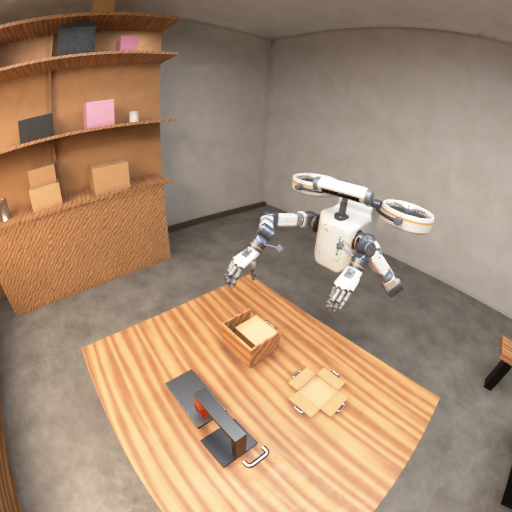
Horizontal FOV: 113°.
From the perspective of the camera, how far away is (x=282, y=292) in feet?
8.55

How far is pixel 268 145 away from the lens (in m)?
4.47

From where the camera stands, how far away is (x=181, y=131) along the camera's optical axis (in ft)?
11.02

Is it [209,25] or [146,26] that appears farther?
[209,25]

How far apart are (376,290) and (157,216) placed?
256.6 cm

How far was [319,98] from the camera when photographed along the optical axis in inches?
132.66

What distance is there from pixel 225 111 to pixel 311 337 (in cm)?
376.5

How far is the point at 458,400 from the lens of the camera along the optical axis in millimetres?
1387

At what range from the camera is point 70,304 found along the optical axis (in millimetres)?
2182

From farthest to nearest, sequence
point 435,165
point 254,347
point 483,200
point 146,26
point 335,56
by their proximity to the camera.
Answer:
point 335,56 > point 435,165 > point 483,200 > point 146,26 > point 254,347

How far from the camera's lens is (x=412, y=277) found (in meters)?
2.92

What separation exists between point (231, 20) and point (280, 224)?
352.2 centimetres

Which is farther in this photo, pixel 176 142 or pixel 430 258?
pixel 176 142

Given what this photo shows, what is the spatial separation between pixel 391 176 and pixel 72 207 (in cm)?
371.6

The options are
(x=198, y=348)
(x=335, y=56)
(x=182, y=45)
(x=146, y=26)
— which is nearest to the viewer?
(x=198, y=348)

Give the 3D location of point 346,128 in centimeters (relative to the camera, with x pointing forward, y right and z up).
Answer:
(325.3, 128.9, 181.6)

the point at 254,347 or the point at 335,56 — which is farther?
the point at 335,56

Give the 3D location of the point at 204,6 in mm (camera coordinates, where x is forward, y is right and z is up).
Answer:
(2130, -640, 3099)

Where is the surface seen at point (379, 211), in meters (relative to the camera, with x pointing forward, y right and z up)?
(1.138, 0.591, 0.213)

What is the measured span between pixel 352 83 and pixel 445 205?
2.06 meters

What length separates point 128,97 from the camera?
2314 mm

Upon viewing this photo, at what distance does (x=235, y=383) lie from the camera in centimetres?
88.8

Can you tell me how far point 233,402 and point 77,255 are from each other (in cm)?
228.8
